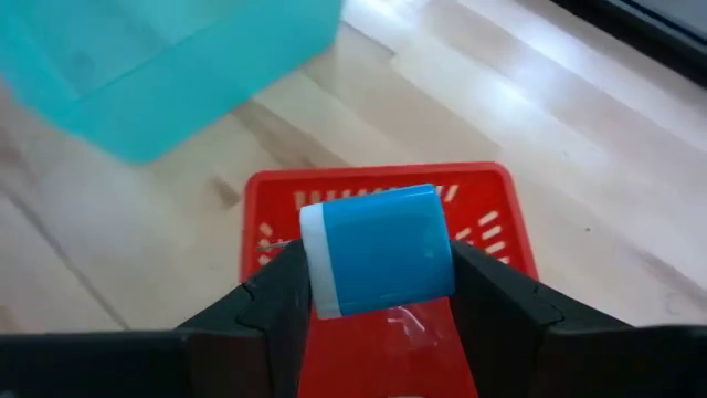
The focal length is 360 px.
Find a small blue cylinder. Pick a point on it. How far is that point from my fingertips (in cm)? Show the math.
Where the fingertips would meet: pixel (386, 258), depth ~ 10.9 cm
Small blue cylinder: pixel (377, 253), depth ~ 9.4 cm
Ahead = object depth - fingertip depth = 9.4 - 10.9 = -1.5 cm
Right of the fingertips ~ -0.4 cm
Down from the fingertips ~ -0.4 cm
Total distance = sqrt(ahead**2 + right**2 + down**2) = sqrt((-1.5)**2 + (-0.4)**2 + (-0.4)**2) = 1.6 cm
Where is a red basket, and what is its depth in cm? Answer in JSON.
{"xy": [503, 239], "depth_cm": 15.6}
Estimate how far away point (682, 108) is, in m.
0.250
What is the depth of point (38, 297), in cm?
18.2
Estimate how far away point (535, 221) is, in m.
0.212
